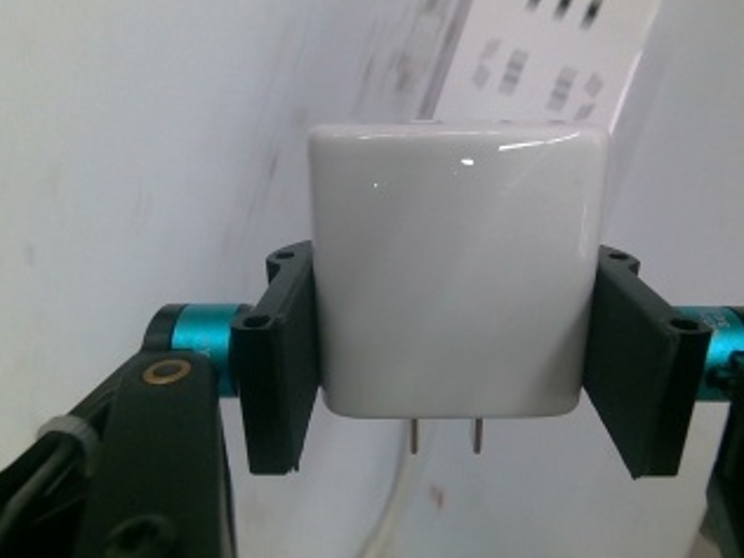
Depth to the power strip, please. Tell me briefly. Maybe 0.262 m.
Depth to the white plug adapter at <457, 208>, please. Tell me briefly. Maybe 0.088 m.
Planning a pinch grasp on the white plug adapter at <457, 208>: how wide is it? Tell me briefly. About 0.050 m, judging by the image.
